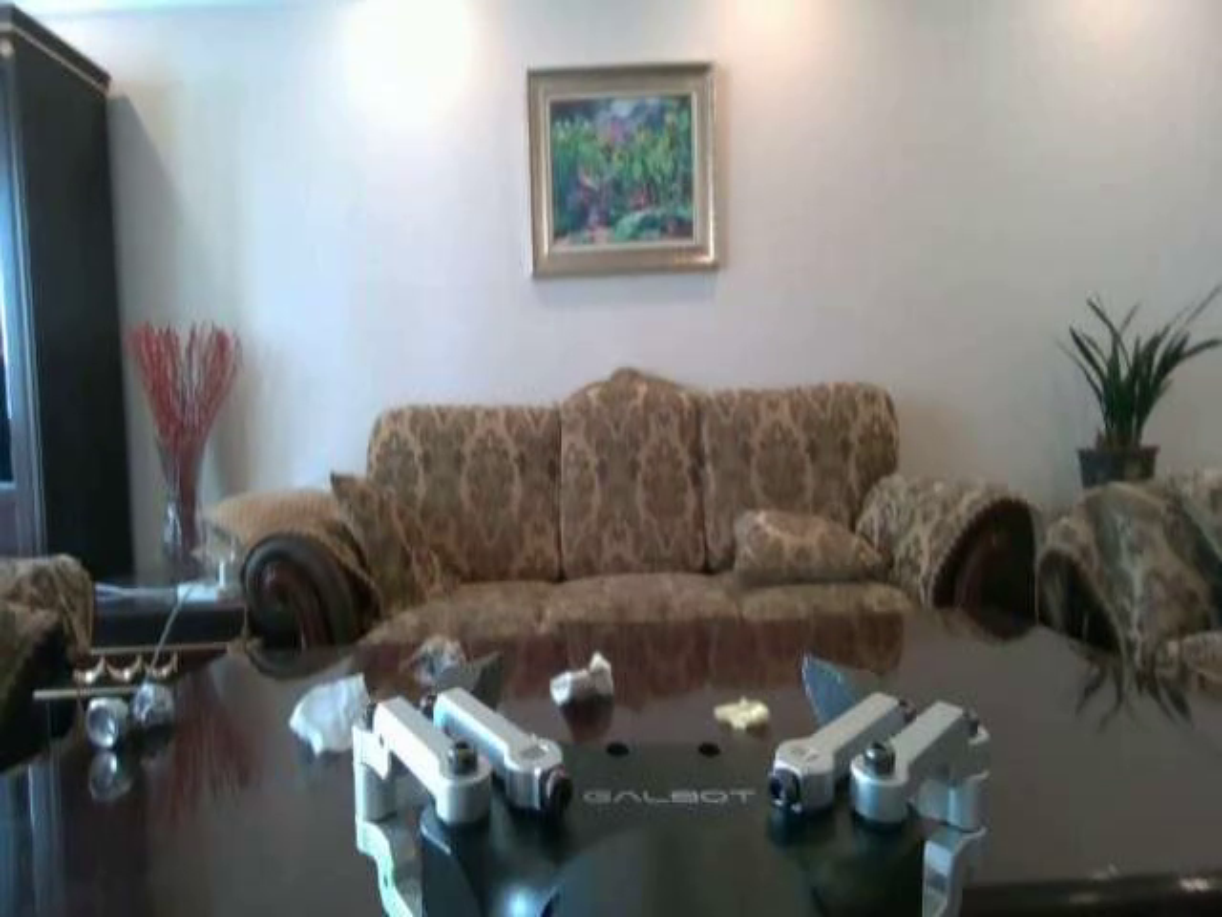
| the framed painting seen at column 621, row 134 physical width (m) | 0.764 |
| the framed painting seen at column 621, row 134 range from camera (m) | 2.611 |
